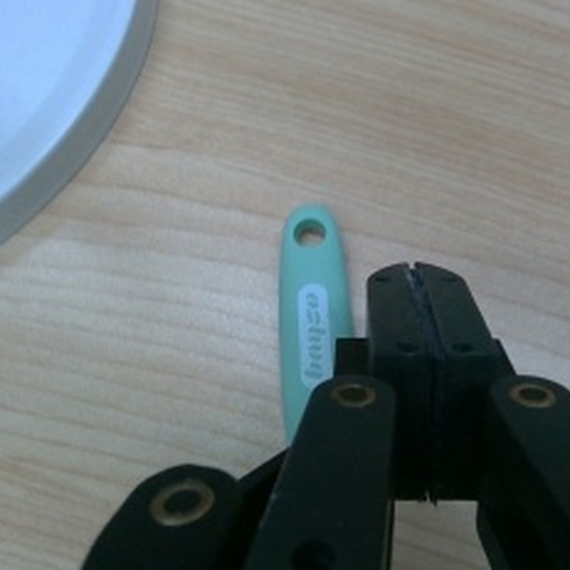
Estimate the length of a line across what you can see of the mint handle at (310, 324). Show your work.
Physical span ≈ 1.7 cm
Edge pixels: (280, 324), (351, 324)
Span in the image = 351 − 280 = 71 px
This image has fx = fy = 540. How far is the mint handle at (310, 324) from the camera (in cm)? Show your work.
Distance = focal length × physical span ÷ span in the image = 540 × 1.7 ÷ 71 = 12.9 cm
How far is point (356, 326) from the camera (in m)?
0.134
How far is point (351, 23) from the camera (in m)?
0.164
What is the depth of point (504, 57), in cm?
15.9
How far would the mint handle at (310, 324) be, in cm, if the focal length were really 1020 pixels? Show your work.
Distance = focal length × physical span ÷ span in the image = 1020 × 1.7 ÷ 71 = 24.4 cm
